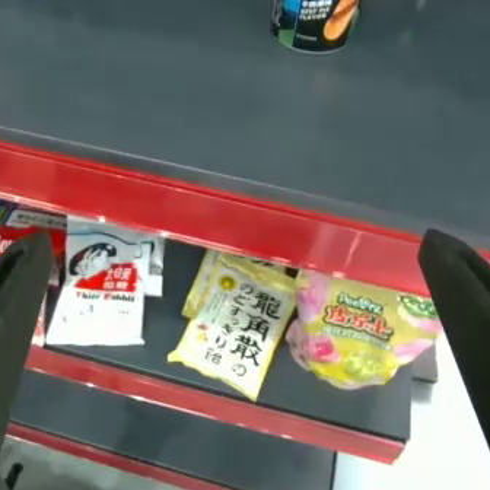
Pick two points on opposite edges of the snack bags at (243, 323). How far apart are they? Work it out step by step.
Actual size: about 14.5 cm
Endpoints: (187, 300), (280, 338)
Size in the image = sqrt((280 - 187)^2 + (338 - 300)^2) = 100 px
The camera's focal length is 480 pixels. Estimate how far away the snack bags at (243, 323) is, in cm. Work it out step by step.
Distance = focal length * actual size / size in the image = 480 * 14.5 / 100 = 69.6 cm
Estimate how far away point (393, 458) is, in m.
0.65
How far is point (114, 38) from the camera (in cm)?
38.0
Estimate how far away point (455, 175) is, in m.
0.31
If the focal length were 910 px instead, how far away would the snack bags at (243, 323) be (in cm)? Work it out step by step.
Distance = focal length * actual size / size in the image = 910 * 14.5 / 100 = 131.9 cm
